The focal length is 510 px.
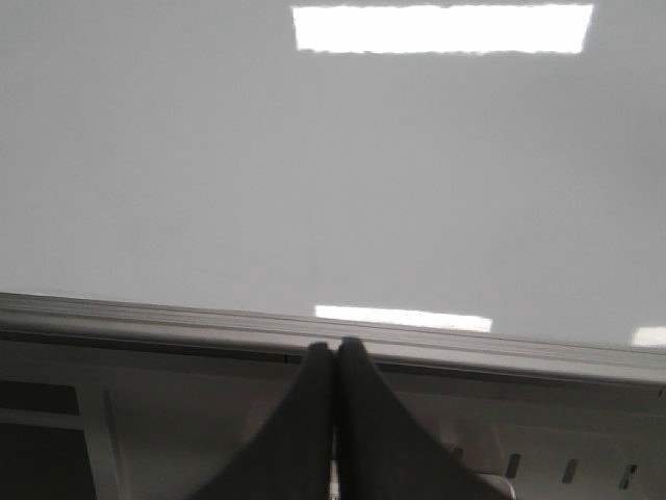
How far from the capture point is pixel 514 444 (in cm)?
35.2

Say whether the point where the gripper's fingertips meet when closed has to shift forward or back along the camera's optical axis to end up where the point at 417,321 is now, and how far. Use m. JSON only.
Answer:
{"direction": "forward", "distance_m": 0.168}

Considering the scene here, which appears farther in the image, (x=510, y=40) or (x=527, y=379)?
(x=510, y=40)

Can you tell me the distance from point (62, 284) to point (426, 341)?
0.210 m

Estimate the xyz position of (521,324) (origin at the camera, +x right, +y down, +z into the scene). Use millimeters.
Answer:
(102, 47, 282)

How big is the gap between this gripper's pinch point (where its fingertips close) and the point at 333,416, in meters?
0.031

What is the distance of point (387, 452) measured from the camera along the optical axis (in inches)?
2.81

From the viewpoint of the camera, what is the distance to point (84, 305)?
0.962 ft

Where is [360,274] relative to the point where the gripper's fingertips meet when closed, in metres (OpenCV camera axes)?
(0.013, -0.012, 0.173)

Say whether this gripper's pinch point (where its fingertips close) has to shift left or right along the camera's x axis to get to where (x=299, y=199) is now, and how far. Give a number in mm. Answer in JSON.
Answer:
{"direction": "left", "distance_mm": 23}

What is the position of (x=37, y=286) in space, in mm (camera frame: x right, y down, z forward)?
(-173, 28, 298)

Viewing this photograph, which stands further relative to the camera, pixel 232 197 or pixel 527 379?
pixel 232 197

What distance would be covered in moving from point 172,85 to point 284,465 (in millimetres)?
291

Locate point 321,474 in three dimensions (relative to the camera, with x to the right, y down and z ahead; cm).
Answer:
(-0.2, 3.0, 6.6)

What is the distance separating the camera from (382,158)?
30.0 cm

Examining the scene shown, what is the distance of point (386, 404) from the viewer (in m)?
0.085

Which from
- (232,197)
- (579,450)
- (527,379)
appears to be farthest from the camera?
(579,450)

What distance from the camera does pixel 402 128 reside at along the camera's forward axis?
0.302m

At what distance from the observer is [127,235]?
30.0 cm

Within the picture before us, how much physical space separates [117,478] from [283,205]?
0.252m

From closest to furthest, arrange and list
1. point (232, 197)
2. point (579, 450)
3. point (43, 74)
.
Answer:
1. point (232, 197)
2. point (43, 74)
3. point (579, 450)

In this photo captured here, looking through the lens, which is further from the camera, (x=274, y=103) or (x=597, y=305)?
(x=274, y=103)

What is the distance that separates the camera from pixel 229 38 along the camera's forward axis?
31.7 centimetres

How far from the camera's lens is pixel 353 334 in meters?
0.285

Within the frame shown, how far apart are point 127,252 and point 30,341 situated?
0.248 feet

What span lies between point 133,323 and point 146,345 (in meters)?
0.014

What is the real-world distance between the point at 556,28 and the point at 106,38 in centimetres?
27.4
